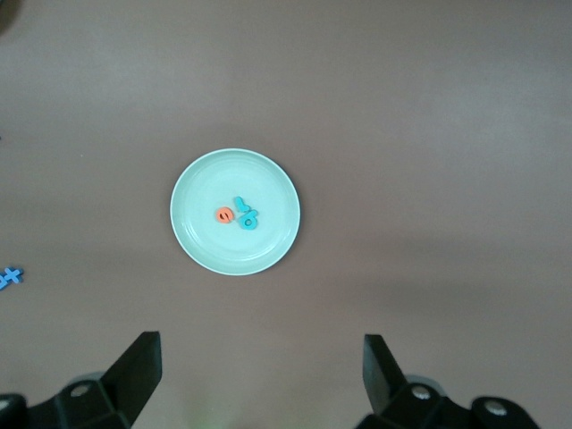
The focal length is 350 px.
Prompt: What's the z-distance of pixel (475,172) from the camera? Report lengths in cm.
Response: It's roughly 53.6 centimeters from the lens.

Prompt: How far from the camera would you say pixel (484,182) is? Report lengths in cm.
Response: 53.9 centimeters, roughly.

Prompt: What's the 3D distance pixel (532,144) to pixel (217,186)? Report lengths in cm.
Response: 48.9 centimeters or so.

Prompt: camera to pixel (26,78) distance pls
Report lengths in cm.
Response: Close to 51.8 centimeters.

Prompt: Give the depth of pixel (217,186) relative to the camera. Report lengths in cm.
Response: It's about 53.9 centimeters away.

